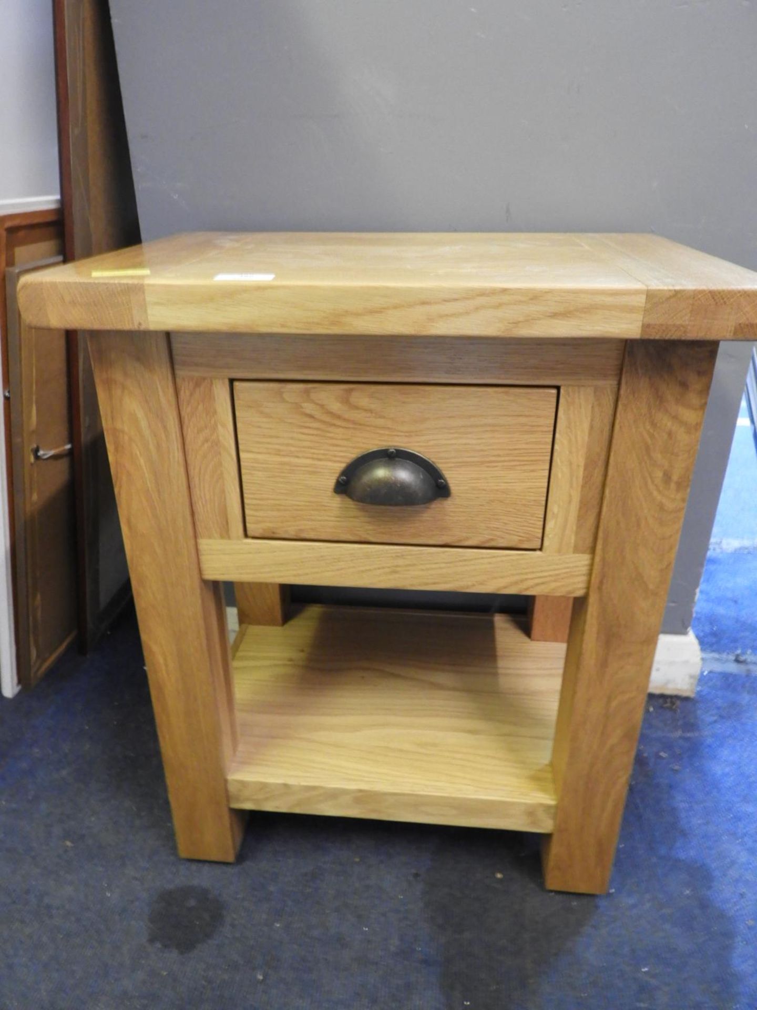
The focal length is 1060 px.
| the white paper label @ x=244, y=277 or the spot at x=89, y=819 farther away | The spot at x=89, y=819. |
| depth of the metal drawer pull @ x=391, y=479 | 87.4 centimetres. |
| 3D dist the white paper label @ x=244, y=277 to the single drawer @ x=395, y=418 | 16.8 centimetres. |
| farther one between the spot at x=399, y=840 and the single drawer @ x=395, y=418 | The spot at x=399, y=840. |
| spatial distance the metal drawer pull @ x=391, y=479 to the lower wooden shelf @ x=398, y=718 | 36.4 centimetres. |
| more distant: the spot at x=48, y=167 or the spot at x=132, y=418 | The spot at x=48, y=167. |
